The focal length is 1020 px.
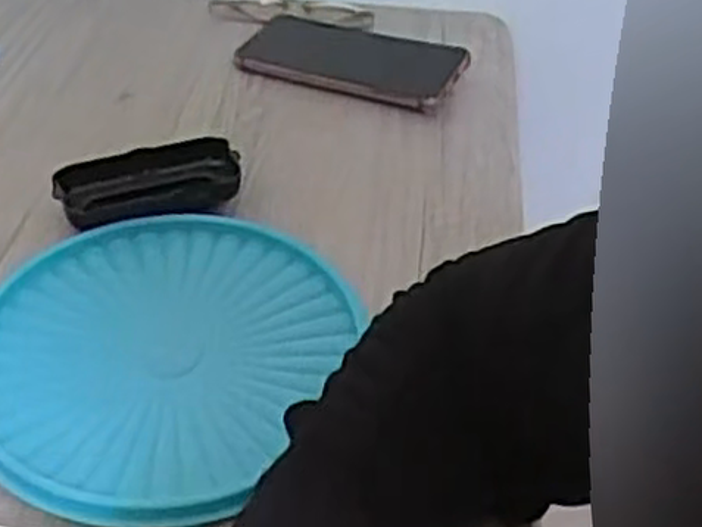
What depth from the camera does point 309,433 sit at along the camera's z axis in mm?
426

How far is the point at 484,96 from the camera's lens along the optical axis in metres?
0.72

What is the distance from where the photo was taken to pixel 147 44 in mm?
757

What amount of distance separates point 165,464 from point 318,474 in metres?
0.08

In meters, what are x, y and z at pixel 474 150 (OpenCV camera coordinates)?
(0.082, -0.075, 0.680)

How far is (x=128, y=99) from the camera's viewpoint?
0.71m

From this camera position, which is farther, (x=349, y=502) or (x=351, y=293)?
(x=351, y=293)

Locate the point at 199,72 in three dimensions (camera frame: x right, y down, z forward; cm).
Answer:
(-11.0, -13.8, 73.1)

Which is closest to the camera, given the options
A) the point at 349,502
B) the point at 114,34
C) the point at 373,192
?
the point at 349,502

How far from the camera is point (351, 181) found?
682 mm

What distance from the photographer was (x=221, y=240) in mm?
596

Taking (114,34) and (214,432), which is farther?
(114,34)

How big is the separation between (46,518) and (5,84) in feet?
1.24

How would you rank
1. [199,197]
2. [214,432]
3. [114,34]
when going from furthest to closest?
[114,34] → [199,197] → [214,432]

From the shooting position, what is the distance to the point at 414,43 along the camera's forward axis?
0.76 metres

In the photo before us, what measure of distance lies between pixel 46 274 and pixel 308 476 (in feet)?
0.72

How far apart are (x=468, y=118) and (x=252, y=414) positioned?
0.972ft

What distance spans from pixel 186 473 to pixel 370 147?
299mm

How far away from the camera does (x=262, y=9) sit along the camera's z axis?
0.80 metres

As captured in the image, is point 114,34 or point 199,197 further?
point 114,34

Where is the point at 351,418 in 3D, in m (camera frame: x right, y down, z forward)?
(0.000, 0.064, 0.428)

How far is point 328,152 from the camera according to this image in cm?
68.9

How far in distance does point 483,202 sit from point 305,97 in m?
0.17
